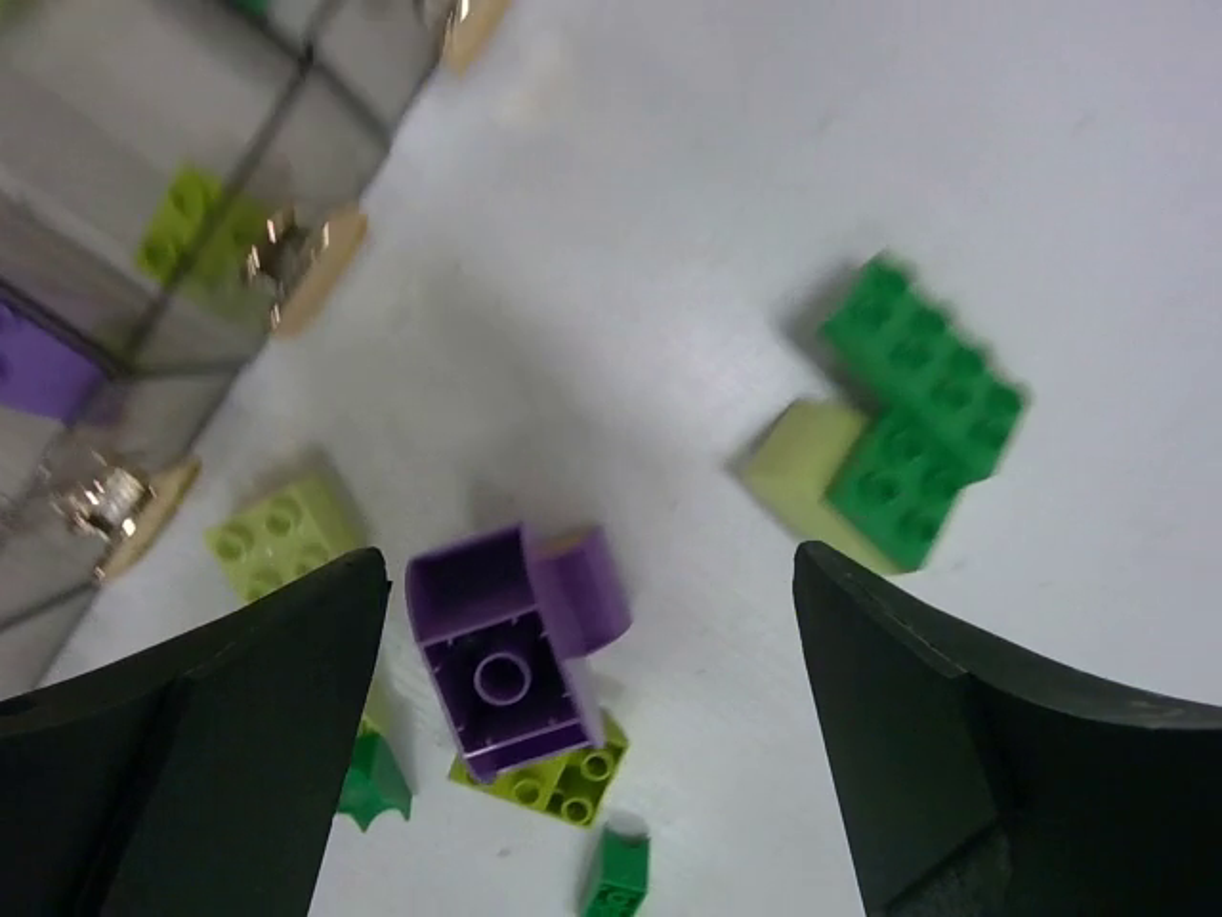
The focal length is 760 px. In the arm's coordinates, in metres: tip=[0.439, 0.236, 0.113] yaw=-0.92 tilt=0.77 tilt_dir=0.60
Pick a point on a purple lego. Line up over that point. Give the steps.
Purple lego: pixel (506, 616)
Spot straight below the gripper: (585, 497)
Gap right in the picture ~ -0.019 m
Gap up in the picture ~ -0.018 m
Picture right, in the arm's axes = (cos(yaw), sin(yaw)) = (cos(-0.92), sin(-0.92)) = (0.606, -0.796)
Picture up, in the arm's axes = (-sin(yaw), cos(yaw)) = (0.796, 0.606)
Move = gap right * picture right + gap up * picture up = -0.019 * (0.606, -0.796) + (-0.018) * (0.796, 0.606) = (-0.026, 0.004) m
Goal = tip + move = (0.439, 0.236) + (-0.026, 0.004) = (0.413, 0.240) m
Distance to move = sqrt((-0.026)**2 + 0.004**2) = 0.026 m
Already lined up (within 0.02 m)? 0.026 >= 0.02, so no
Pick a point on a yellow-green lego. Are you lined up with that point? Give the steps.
Yellow-green lego: pixel (298, 530)
Spot straight below the gripper: (585, 497)
Gap right in the picture ~ -0.081 m
Gap up in the picture ~ -0.005 m
Picture right, in the arm's axes = (cos(yaw), sin(yaw)) = (cos(-0.92), sin(-0.92)) = (0.606, -0.796)
Picture up, in the arm's axes = (-sin(yaw), cos(yaw)) = (0.796, 0.606)
Move = gap right * picture right + gap up * picture up = -0.081 * (0.606, -0.796) + (-0.005) * (0.796, 0.606) = (-0.053, 0.061) m
Goal = tip + move = (0.439, 0.236) + (-0.053, 0.061) = (0.386, 0.297) m
Distance to move = sqrt((-0.053)**2 + 0.061**2) = 0.081 m
Lined up (within 0.02 m)? 0.081 >= 0.02, so no
